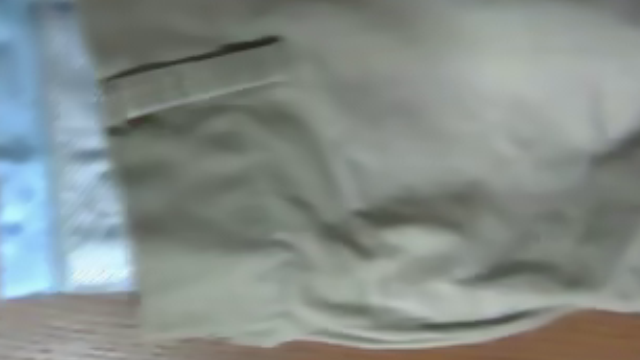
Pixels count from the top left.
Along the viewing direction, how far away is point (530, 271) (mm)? About 208 millimeters.
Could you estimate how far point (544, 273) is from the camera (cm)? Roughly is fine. About 21 centimeters.
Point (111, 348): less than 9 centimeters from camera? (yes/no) No.
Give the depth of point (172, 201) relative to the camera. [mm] About 171 millimeters.
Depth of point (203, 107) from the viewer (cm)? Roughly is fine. About 17 centimeters.
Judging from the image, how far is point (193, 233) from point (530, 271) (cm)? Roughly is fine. About 10 centimeters.
